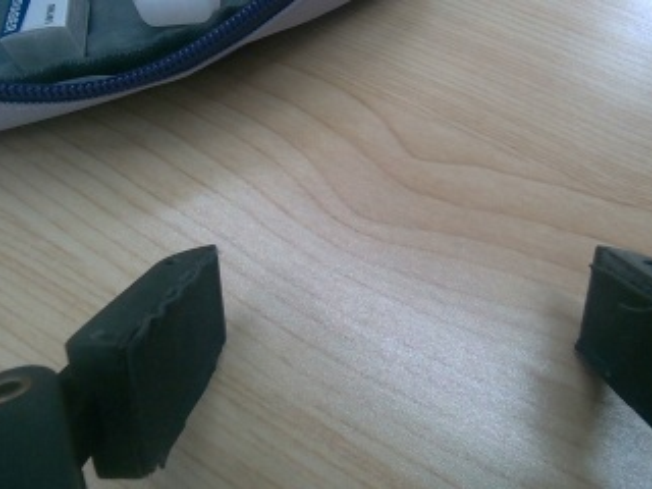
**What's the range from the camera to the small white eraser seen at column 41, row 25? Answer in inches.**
5.1

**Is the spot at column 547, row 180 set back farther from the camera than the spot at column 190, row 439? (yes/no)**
yes

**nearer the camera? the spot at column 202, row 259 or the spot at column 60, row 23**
spot at column 202, row 259

